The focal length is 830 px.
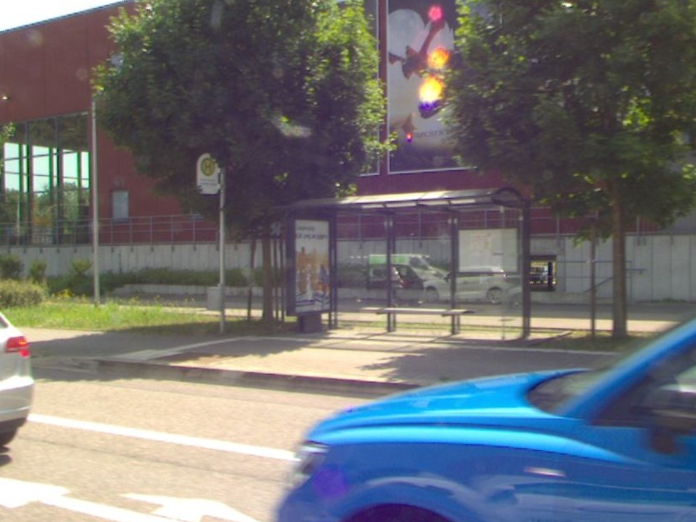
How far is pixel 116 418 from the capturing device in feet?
29.0

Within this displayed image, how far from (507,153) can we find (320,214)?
507cm

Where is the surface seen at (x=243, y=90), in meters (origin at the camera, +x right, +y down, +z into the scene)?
(-2.03, -3.21, 16.35)

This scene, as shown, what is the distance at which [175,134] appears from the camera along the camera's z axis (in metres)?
16.0

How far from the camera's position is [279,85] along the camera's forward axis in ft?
51.9

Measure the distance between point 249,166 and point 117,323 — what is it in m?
4.79

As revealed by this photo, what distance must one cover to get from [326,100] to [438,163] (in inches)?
492

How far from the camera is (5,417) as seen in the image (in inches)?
261

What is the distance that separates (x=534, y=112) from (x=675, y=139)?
309 centimetres

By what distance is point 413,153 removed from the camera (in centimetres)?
2868

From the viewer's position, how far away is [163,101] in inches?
606

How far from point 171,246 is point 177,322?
14.7 metres

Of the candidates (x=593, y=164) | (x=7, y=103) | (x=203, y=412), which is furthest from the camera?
(x=7, y=103)

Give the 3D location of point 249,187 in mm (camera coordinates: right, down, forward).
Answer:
(-1979, -1430, 16841)

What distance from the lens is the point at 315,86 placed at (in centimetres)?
1580

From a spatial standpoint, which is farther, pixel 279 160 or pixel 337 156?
pixel 337 156

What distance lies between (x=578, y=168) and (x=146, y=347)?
775 centimetres

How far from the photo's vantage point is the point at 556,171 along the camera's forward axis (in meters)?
12.7

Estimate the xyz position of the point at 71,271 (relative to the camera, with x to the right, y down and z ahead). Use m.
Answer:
(-10.44, 0.38, 31.67)

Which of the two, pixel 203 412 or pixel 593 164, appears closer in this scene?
pixel 203 412

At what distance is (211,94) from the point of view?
51.6 feet

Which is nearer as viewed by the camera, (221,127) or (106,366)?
(106,366)

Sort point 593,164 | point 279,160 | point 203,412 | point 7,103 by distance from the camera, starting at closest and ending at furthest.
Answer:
point 203,412 < point 593,164 < point 279,160 < point 7,103
